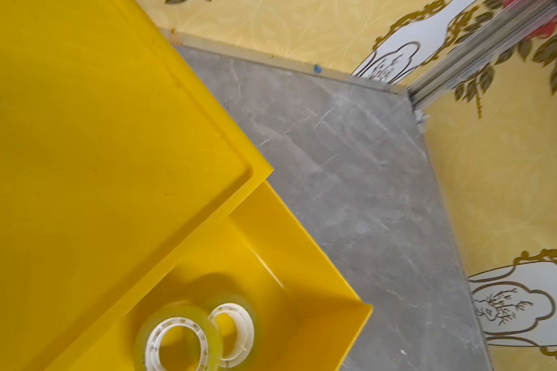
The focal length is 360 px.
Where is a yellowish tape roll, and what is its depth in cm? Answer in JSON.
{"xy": [179, 338], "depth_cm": 21.0}
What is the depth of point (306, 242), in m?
0.227
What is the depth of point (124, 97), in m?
0.184
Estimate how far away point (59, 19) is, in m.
0.180
